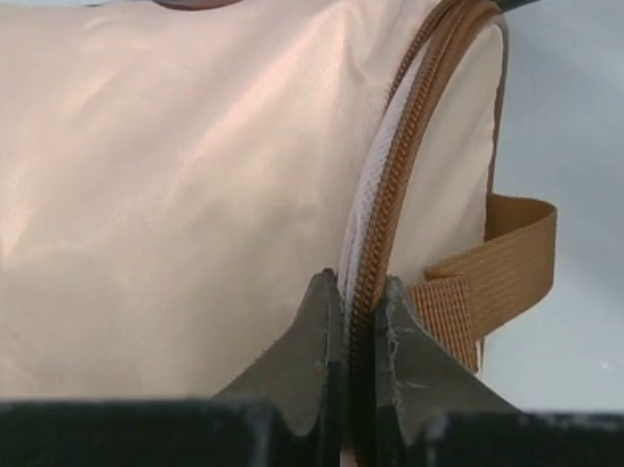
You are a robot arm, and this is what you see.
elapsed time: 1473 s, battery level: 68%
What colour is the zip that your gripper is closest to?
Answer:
The zip is brown.
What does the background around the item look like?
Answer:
A plain, pale grey-blue surface
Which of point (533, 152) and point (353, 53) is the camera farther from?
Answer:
point (533, 152)
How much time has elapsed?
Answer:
The elapsed time is 1473 seconds.
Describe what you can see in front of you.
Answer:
A pale, cream or light pink fabric bag fills most of the view, with a zip curving along its edge and a strap loop on its side. The dark fingers of my gripper are at the bottom, on either side of the zipped edge. Behind it is a plain pale grey-blue background.
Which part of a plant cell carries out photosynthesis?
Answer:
The chloroplast
